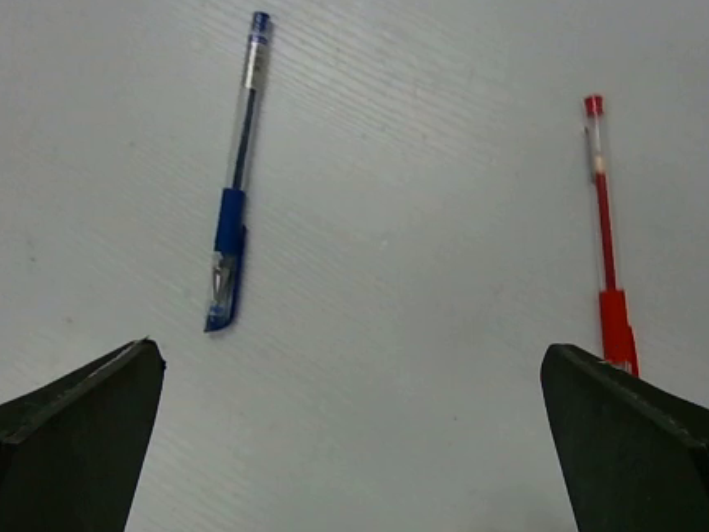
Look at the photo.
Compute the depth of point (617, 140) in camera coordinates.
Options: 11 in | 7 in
11 in
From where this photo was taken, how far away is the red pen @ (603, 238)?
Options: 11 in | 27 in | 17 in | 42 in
11 in
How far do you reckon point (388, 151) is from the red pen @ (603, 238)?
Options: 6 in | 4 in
4 in
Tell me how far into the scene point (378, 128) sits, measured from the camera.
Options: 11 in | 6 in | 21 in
11 in
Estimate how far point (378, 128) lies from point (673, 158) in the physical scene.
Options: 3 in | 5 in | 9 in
5 in
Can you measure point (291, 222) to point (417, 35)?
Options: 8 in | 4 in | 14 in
4 in
